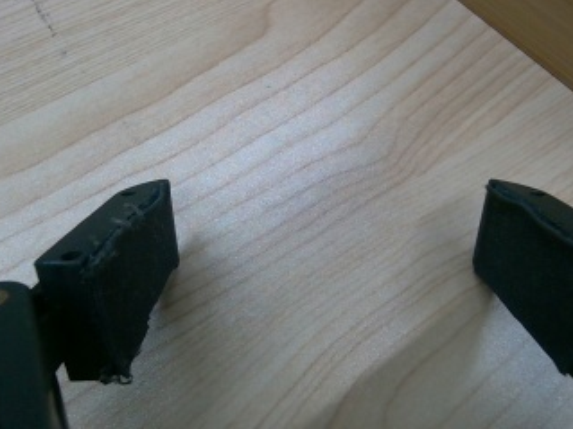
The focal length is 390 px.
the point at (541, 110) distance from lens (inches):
4.7
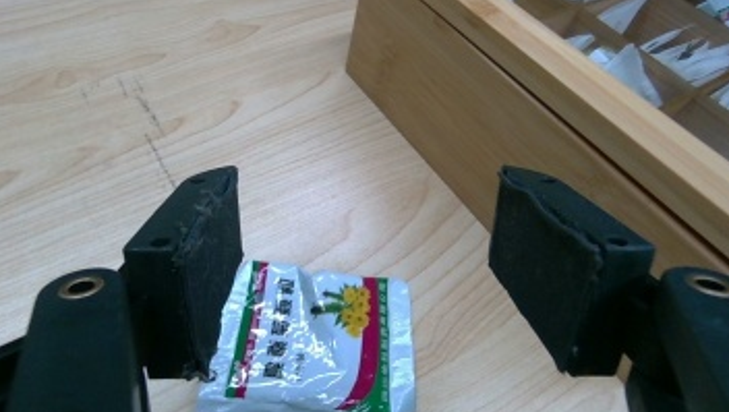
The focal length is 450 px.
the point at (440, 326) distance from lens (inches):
7.9
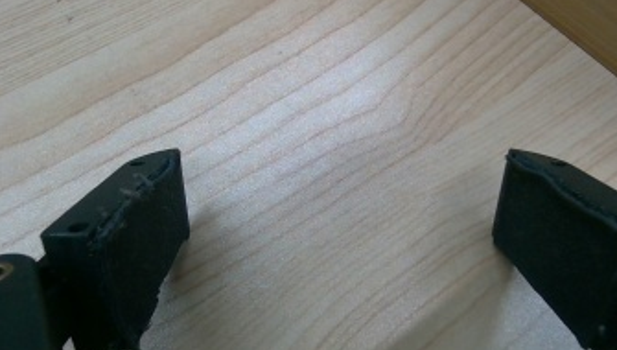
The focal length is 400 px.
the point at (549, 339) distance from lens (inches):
3.5
